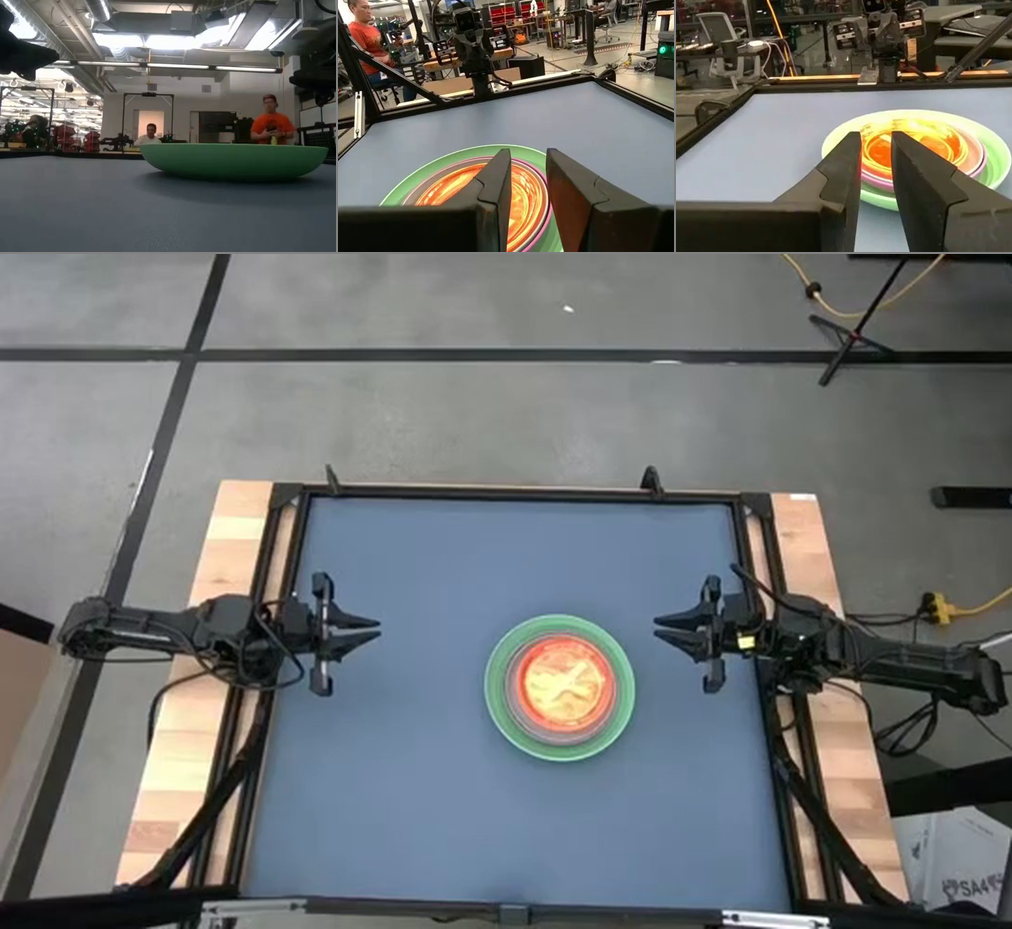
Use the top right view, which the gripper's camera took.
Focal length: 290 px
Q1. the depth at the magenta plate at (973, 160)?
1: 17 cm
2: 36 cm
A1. 2

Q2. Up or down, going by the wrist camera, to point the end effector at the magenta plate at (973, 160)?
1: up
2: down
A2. 2

